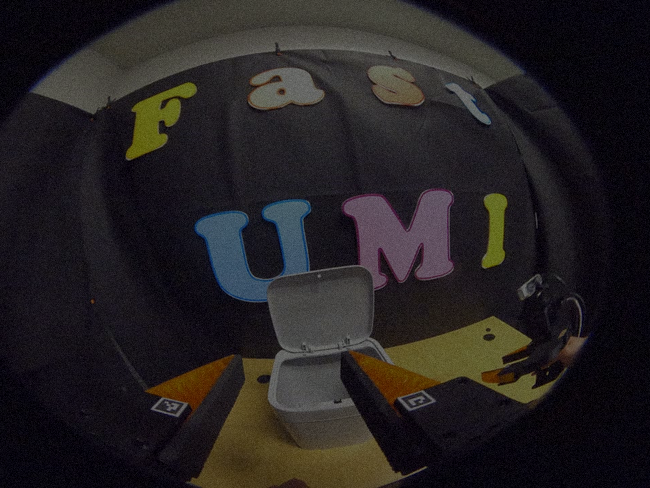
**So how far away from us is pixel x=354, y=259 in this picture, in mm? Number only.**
623

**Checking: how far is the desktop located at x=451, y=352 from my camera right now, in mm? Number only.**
623

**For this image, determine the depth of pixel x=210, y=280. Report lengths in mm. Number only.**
591

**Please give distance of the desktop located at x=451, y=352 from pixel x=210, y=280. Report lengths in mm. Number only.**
913

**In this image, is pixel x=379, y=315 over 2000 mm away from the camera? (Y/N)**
N.

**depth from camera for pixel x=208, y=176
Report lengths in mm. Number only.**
538

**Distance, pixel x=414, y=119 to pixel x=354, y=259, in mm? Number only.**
591

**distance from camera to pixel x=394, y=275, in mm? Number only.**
643

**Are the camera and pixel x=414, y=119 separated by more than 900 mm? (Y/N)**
N.

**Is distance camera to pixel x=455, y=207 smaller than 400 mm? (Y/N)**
N.

